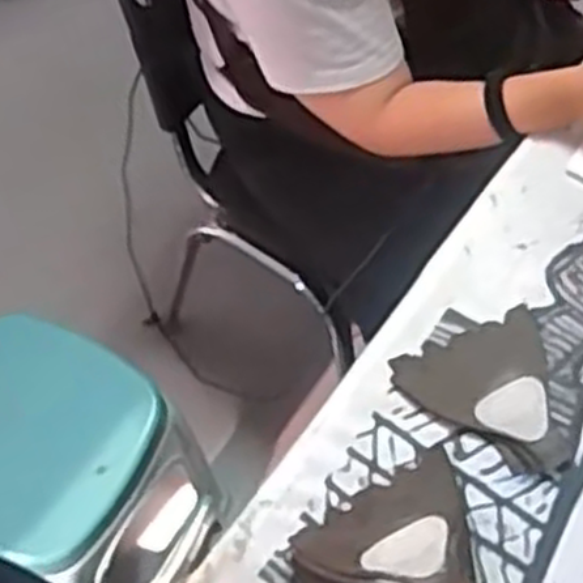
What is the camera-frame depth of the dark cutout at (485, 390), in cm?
91.5
